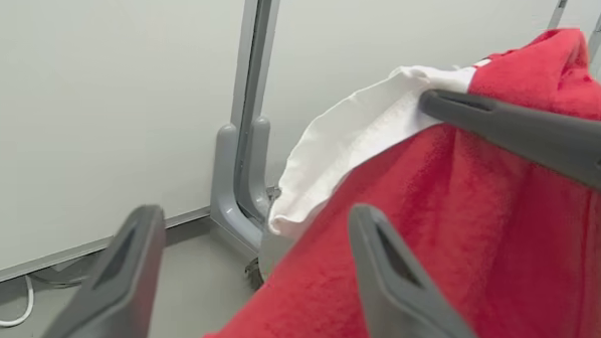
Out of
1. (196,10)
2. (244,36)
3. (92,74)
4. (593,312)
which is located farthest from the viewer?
(244,36)

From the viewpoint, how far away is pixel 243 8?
0.762 meters

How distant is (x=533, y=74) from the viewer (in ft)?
0.621

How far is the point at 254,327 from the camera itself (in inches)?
9.00

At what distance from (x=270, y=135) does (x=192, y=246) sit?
0.261 m

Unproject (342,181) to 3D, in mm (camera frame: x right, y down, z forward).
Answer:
(18, 6, 213)

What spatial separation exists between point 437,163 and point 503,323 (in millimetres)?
73

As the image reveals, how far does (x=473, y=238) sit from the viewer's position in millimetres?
195

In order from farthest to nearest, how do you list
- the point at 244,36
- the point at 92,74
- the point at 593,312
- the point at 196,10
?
the point at 244,36
the point at 196,10
the point at 92,74
the point at 593,312

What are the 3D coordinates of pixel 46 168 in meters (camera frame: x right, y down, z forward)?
(-0.346, -0.001, 0.647)

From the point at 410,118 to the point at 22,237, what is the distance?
2.118ft

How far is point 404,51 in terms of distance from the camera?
3.615 feet

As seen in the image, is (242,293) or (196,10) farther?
(242,293)

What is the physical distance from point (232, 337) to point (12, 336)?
0.592 meters

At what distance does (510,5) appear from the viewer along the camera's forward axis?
131.0 cm

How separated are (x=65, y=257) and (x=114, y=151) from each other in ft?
0.605

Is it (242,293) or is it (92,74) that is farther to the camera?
(242,293)

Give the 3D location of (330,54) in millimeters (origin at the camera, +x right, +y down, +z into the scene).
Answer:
(56, -217, 944)

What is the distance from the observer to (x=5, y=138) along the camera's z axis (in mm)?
592

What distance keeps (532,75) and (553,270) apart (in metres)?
0.076

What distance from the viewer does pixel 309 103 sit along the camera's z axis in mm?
968

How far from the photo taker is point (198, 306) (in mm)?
789

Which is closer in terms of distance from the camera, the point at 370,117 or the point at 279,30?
the point at 370,117
